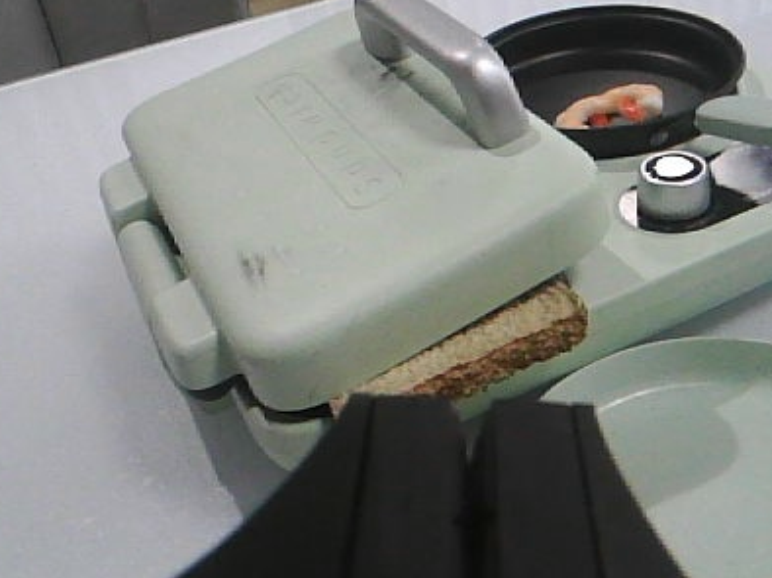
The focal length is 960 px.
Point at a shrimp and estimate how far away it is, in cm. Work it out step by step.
Position in the image: (639, 100)
Edge pixels: (561, 112), (662, 99)
Size in the image = √((662 − 561)² + (112 − 99)²) = 102 px
Actual size ≈ 5.8 cm
Distance from the camera = focal length × actual size ÷ size in the image = 960 × 5.8 ÷ 102 = 54.6 cm
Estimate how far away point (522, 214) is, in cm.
37.5
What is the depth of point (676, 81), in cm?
57.8
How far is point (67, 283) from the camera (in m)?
0.574
